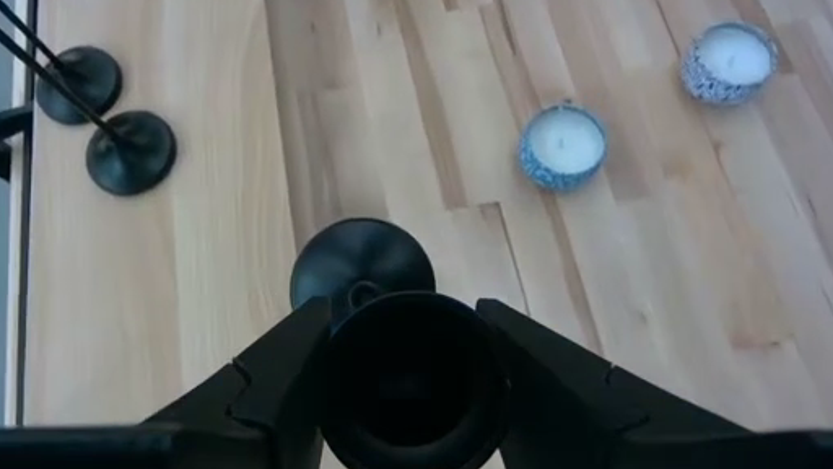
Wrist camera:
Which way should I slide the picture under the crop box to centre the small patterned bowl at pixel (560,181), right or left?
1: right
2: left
2
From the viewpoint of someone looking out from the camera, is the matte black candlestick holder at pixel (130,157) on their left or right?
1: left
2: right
1
